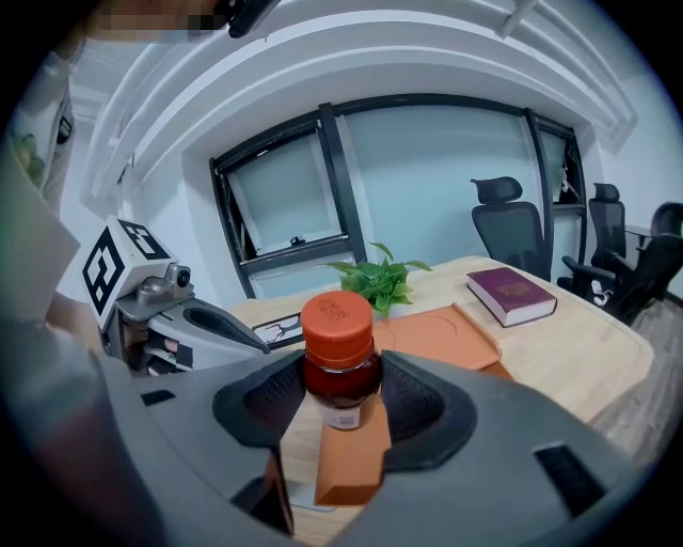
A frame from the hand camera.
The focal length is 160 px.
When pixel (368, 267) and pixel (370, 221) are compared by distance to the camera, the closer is pixel (368, 267).
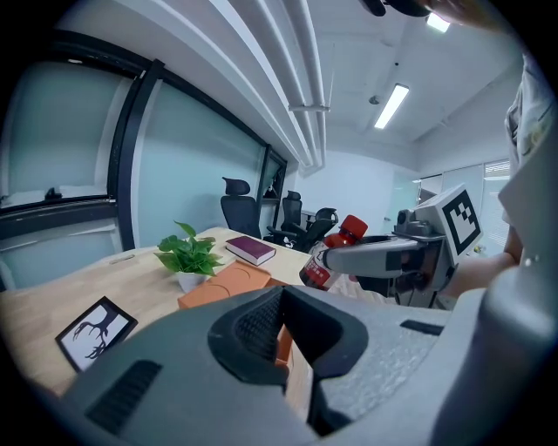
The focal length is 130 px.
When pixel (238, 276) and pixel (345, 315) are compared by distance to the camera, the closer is pixel (345, 315).
